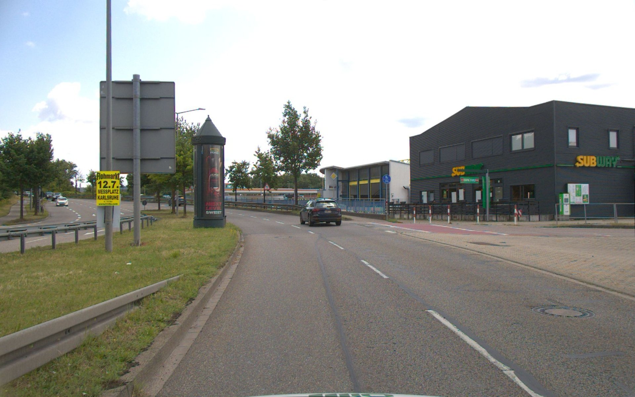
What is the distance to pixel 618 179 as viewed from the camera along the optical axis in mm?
36422

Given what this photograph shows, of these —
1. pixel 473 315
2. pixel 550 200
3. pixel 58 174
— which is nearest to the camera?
pixel 473 315

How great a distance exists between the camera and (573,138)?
35.1 meters

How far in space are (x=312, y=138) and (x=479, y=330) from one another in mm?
43362

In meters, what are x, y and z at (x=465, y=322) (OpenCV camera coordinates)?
(1.79, 1.52, 6.70)

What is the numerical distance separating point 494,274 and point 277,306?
4874mm

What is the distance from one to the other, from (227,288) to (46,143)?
61.8 meters

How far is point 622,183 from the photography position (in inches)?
1440

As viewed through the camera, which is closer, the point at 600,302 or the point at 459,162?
the point at 600,302

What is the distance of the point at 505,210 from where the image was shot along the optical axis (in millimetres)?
38540

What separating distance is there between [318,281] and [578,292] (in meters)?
4.50

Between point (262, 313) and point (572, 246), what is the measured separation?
12.9 metres

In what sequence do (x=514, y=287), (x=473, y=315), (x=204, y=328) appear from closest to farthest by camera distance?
(x=204, y=328) < (x=473, y=315) < (x=514, y=287)

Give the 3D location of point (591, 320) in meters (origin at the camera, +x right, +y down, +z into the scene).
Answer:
(3.35, 1.49, 6.67)

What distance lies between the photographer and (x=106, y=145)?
1463 centimetres

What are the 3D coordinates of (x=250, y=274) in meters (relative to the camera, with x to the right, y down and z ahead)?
(-1.56, 1.62, 11.49)

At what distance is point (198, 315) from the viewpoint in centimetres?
696

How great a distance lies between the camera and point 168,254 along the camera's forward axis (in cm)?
1426

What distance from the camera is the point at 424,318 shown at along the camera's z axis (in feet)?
23.0

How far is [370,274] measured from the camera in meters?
11.0

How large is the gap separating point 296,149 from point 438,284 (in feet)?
127

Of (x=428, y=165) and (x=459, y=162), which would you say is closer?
(x=459, y=162)

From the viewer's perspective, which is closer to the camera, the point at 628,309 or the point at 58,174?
the point at 628,309
